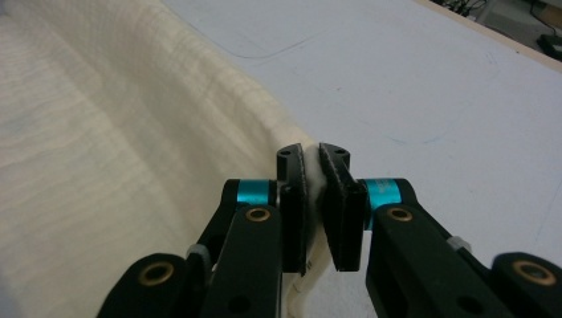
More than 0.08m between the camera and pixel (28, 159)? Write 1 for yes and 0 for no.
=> 1
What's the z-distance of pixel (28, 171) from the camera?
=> 14.7cm
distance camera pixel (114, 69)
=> 17.8cm
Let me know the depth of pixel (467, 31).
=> 29.1cm
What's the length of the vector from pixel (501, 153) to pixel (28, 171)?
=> 28.1cm
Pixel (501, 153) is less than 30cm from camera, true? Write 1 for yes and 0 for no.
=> 1
